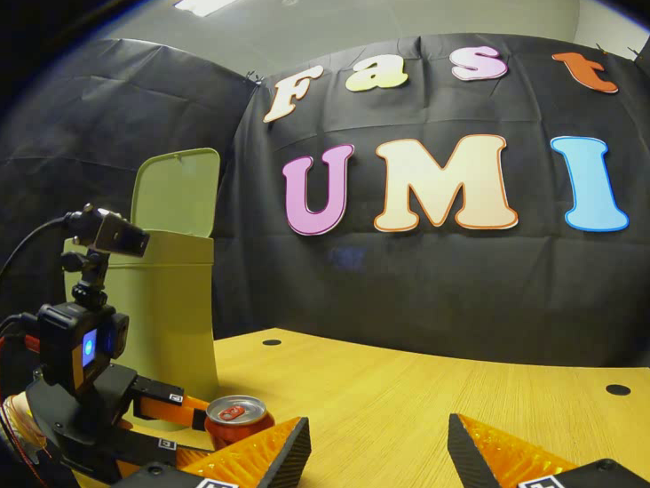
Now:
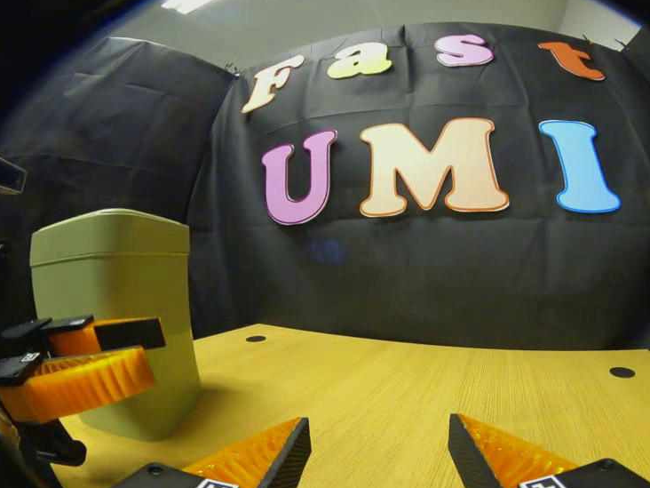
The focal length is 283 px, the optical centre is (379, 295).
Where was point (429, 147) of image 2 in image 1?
[442, 163]
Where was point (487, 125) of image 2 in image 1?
[500, 142]
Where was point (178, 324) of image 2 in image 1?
[200, 325]
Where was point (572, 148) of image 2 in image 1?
[582, 166]
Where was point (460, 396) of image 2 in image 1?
[457, 405]
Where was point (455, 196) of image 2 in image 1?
[466, 213]
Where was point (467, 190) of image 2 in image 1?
[477, 207]
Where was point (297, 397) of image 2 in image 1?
[307, 399]
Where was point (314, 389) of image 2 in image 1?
[323, 392]
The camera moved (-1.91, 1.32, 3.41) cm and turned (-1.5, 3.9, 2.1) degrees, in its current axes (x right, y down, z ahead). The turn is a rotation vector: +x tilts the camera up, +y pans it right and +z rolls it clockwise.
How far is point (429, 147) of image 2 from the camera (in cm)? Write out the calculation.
In image 1: (442, 163)
Lens distortion: too large to triangulate
Depth ~ 58.9 cm
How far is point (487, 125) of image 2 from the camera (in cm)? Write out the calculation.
In image 1: (500, 142)
Lens distortion: too large to triangulate
Depth ~ 52.1 cm
